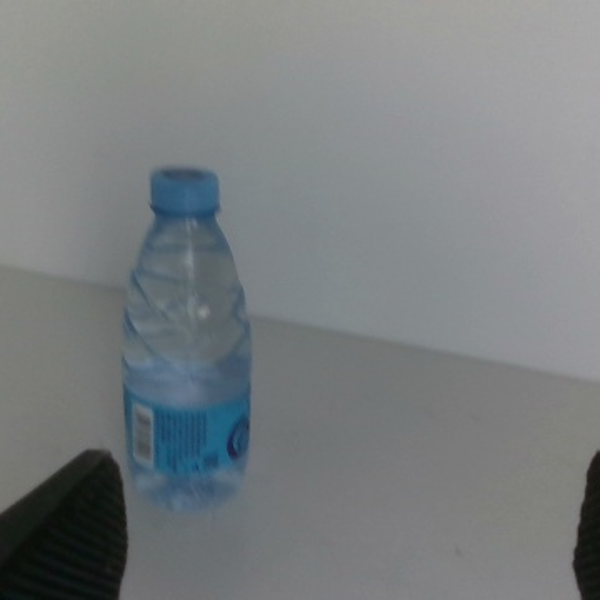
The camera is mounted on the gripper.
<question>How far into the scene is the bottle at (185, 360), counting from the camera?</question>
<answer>Somewhere near 357 mm.</answer>
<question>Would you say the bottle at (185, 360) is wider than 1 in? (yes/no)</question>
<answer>yes</answer>
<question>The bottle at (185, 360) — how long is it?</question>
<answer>171 mm.</answer>
